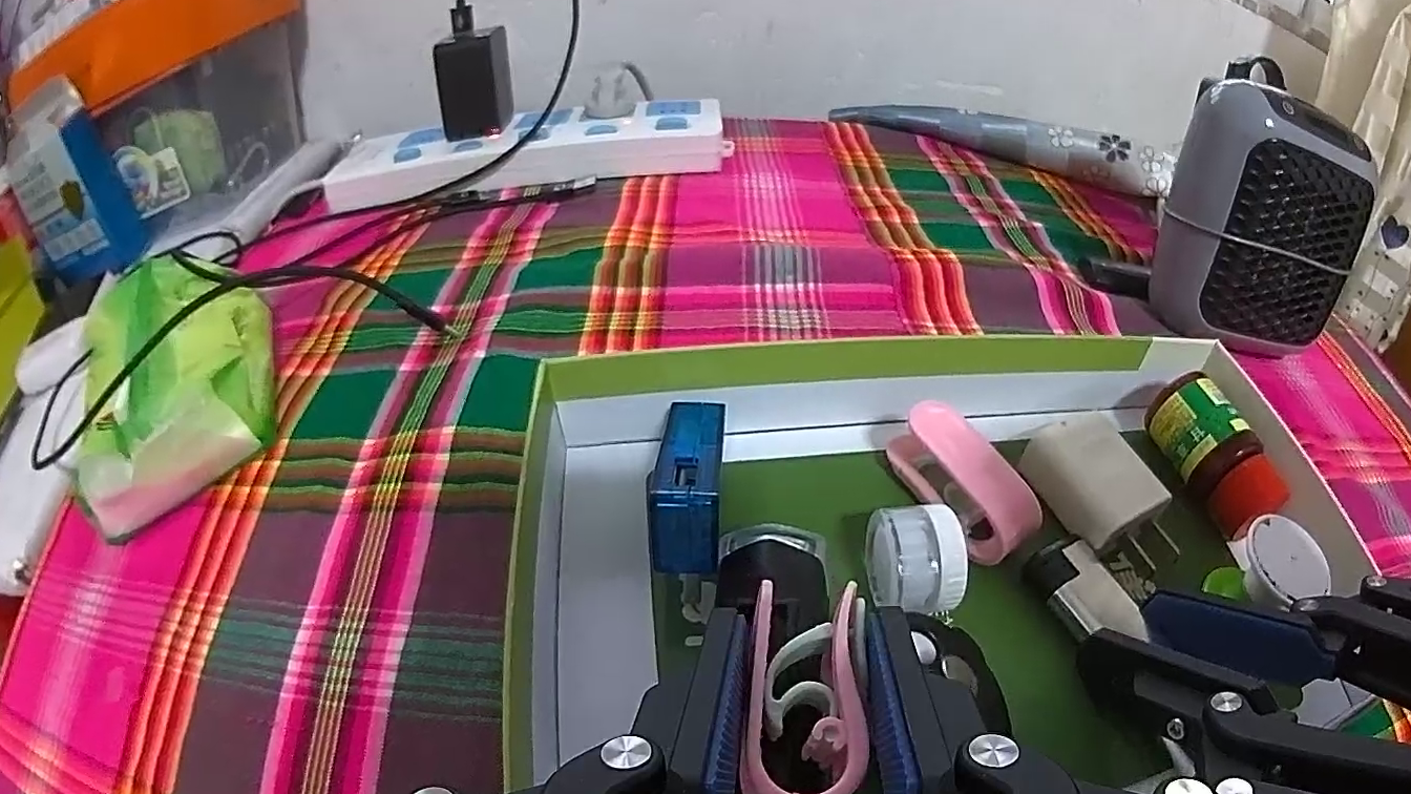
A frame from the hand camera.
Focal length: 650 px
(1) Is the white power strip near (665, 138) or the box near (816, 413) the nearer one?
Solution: The box.
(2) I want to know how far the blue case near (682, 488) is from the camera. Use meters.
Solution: 0.139 m.
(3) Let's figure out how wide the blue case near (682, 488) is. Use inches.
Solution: 0.6 in.
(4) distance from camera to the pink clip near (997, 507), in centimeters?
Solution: 16.4 cm.
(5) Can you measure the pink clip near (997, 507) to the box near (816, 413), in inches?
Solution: 2.5 in.
